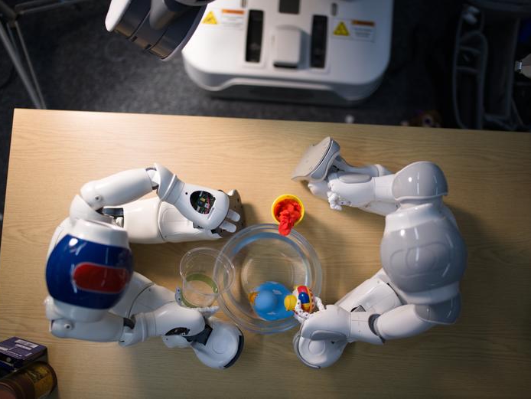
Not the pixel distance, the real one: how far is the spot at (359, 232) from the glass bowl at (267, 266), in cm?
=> 19
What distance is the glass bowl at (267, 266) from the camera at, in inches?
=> 41
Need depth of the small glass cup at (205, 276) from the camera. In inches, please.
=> 41
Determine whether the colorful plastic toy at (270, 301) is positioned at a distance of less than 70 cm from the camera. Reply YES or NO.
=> NO
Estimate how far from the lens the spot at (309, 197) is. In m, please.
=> 1.04
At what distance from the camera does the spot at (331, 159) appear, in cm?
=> 96
